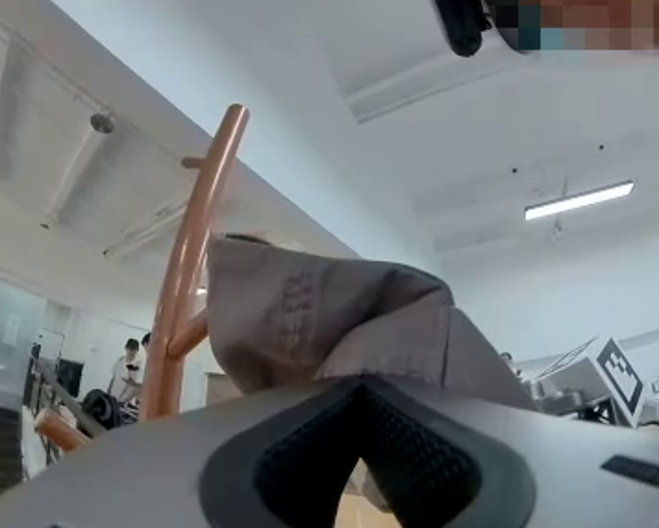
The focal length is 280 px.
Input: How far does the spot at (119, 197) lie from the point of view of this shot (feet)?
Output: I'd say 11.5 ft.
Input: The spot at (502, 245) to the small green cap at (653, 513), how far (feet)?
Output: This photo doesn't show any small green cap.
